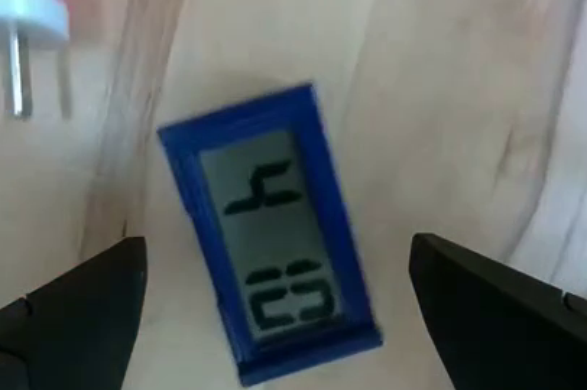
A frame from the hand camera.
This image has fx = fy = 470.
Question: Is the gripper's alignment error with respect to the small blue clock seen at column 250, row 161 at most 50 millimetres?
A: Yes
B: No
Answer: A

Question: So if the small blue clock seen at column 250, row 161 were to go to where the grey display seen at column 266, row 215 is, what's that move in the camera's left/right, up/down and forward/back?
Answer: 4 millimetres to the right, 13 millimetres down and 2 millimetres forward

